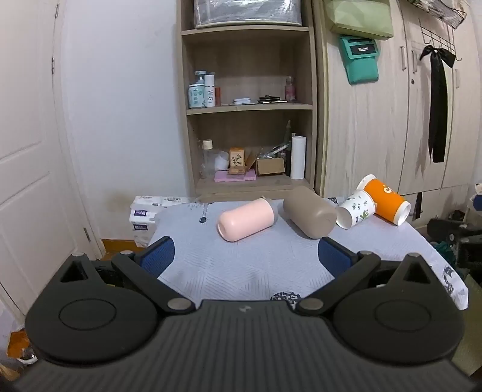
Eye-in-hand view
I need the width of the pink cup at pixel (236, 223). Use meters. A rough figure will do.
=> I'd put it at 0.06 meters.
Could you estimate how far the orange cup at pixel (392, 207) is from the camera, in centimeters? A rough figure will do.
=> 43 centimeters from the camera.
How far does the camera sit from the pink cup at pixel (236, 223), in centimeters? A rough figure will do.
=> The depth is 41 centimeters.
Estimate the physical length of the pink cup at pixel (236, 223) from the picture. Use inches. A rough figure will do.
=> 5 inches, roughly.
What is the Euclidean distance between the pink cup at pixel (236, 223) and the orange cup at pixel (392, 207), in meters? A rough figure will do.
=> Somewhere around 0.35 meters.
